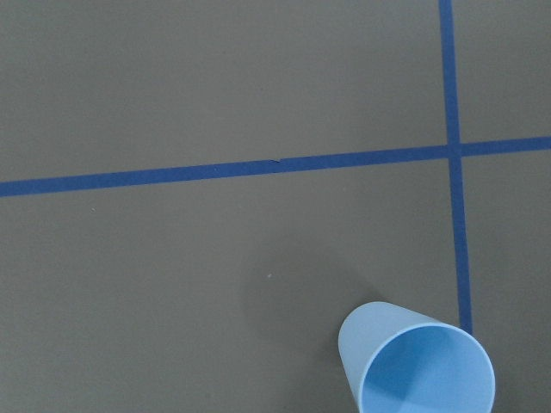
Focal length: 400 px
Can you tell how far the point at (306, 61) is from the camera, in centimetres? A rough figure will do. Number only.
29
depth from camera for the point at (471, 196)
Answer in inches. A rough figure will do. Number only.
12
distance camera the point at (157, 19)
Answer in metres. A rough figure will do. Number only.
0.28
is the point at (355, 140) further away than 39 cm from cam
no
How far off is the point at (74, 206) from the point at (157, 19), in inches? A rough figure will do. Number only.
6
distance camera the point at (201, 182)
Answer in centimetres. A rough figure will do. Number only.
28
